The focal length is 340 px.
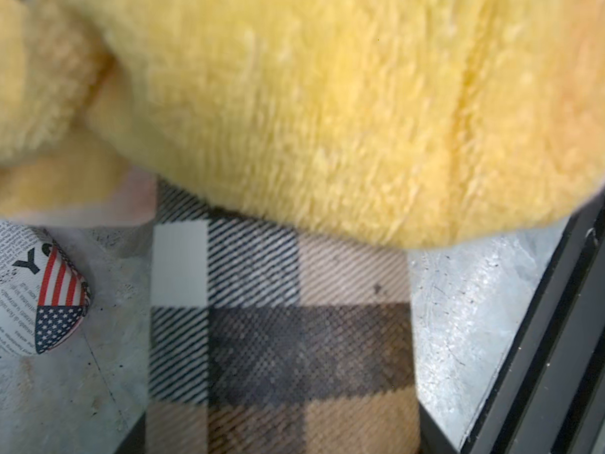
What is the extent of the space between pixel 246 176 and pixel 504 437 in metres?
0.247

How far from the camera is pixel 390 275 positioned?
7.5 centimetres

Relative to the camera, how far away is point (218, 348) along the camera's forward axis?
6.7 cm

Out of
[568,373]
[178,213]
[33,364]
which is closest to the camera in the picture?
[178,213]

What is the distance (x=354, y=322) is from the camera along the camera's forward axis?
0.071 metres

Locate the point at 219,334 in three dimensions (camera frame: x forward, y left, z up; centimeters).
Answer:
(6.7, 1.7, -2.0)

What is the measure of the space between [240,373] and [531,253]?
9.34 inches

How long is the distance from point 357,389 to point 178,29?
0.070 meters

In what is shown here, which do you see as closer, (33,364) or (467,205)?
(467,205)

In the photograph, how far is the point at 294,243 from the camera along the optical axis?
0.067 meters

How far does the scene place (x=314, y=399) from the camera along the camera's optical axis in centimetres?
6.8

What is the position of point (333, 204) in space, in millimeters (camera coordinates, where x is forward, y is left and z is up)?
(61, -5, 4)

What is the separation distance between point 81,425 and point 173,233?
0.826ft

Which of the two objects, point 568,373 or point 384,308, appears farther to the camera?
point 568,373

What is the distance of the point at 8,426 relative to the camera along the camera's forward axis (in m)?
0.243

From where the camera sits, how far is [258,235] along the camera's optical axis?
0.218 feet

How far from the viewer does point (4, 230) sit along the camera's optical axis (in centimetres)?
23.0

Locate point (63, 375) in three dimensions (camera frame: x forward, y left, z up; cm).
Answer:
(24.5, 17.9, -10.4)

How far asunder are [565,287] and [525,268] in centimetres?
2.6

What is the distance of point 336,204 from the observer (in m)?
0.061

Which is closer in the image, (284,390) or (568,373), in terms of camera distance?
(284,390)

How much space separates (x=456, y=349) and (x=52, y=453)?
292 mm

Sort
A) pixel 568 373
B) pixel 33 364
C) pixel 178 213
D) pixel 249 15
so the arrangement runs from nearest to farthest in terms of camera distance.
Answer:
pixel 249 15, pixel 178 213, pixel 568 373, pixel 33 364
